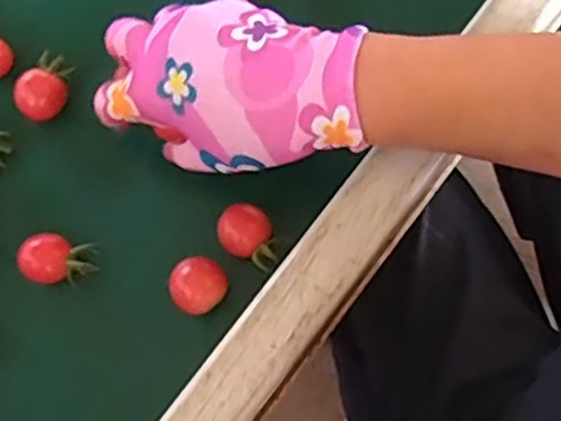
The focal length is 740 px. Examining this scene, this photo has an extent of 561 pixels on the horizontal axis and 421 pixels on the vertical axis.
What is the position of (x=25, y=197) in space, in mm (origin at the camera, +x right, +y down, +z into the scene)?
(-148, -8, 447)

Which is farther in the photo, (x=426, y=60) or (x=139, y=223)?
(x=139, y=223)

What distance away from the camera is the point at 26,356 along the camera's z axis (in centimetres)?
43.8

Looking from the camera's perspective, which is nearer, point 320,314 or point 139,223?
point 320,314

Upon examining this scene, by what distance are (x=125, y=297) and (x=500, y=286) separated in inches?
11.53

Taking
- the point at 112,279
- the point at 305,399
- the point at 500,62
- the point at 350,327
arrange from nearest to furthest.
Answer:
1. the point at 500,62
2. the point at 112,279
3. the point at 350,327
4. the point at 305,399

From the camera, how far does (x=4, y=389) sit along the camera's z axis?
1.429 ft

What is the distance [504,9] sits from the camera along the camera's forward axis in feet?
1.30

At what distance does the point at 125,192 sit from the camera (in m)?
0.46

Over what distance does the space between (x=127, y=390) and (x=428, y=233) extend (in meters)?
0.26

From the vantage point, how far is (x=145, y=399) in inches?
17.66

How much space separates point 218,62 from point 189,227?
138mm

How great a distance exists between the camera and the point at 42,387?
1.442 ft

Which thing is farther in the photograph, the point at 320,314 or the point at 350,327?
the point at 350,327

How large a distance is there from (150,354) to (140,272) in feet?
0.16

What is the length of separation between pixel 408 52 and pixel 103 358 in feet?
0.83

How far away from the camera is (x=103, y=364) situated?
44.5 cm

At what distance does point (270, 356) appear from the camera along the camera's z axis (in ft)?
1.17

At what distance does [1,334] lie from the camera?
436 millimetres

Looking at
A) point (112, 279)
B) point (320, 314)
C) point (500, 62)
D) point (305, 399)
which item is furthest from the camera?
point (305, 399)

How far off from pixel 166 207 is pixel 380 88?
18.3 centimetres

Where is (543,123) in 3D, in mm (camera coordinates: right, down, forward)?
(121, -40, 331)

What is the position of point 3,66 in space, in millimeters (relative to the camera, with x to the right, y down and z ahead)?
(-164, -86, 457)
